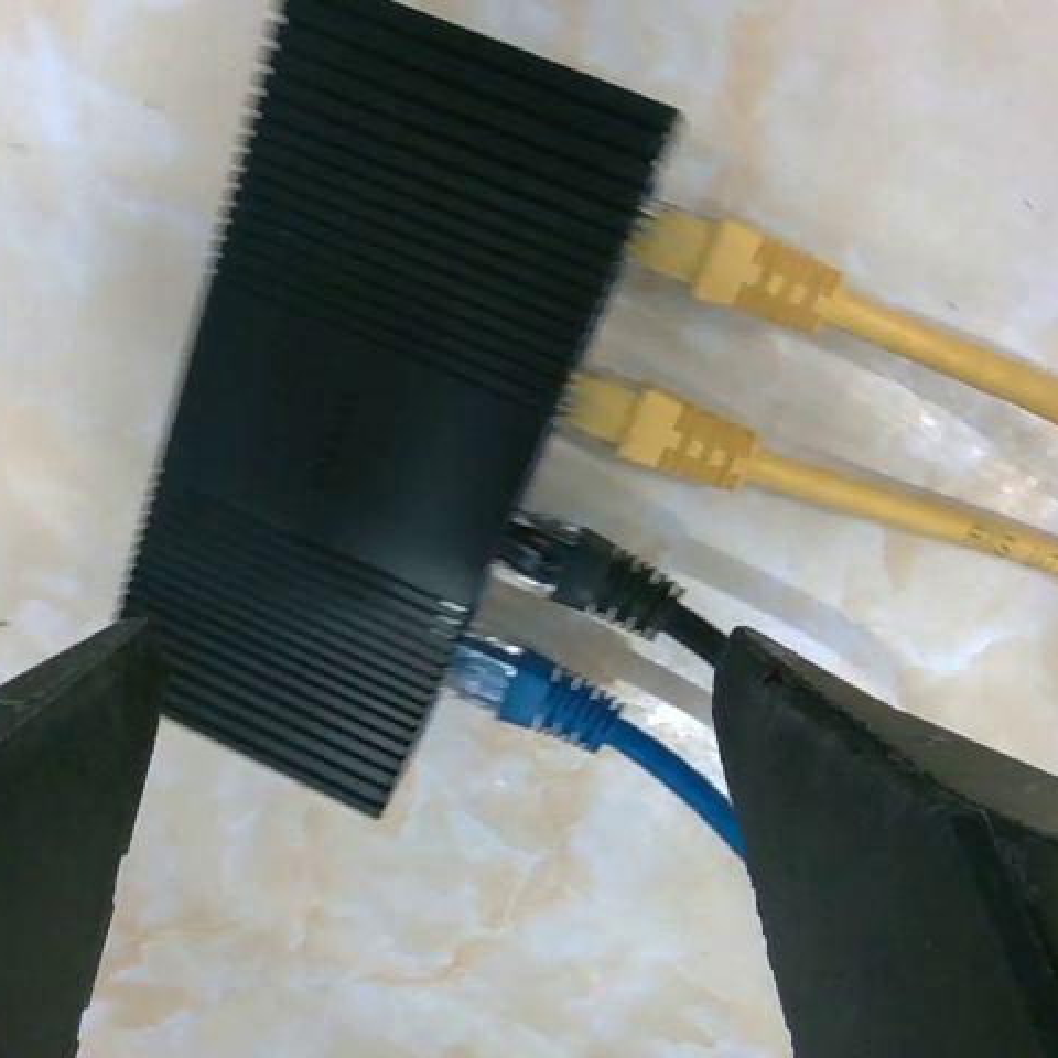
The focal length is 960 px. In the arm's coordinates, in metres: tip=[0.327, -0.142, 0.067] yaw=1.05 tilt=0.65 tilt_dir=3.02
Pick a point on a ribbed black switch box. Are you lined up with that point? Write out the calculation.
Ribbed black switch box: at (448, 159)
Where the gripper would land, going straight down: (465, 601)
Gap right in the picture ≈ -0.003 m
Gap up in the picture ≈ 0.074 m
Picture right, in the arm's axes = (cos(yaw), sin(yaw)) = (cos(1.05), sin(1.05)) = (0.498, 0.867)
Picture up, in the arm's axes = (-sin(yaw), cos(yaw)) = (-0.867, 0.498)
Move = gap right × picture right + gap up × picture up = -0.003 × (0.498, 0.867) + 0.074 × (-0.867, 0.498) = (-0.066, 0.034) m
New position = tip + move = (0.327, -0.142) + (-0.066, 0.034) = (0.261, -0.108) m
Length of the move = √((-0.066)² + 0.034²) = 0.074 m
Lined up (within 0.02 m)? 0.074 ≥ 0.02, so no
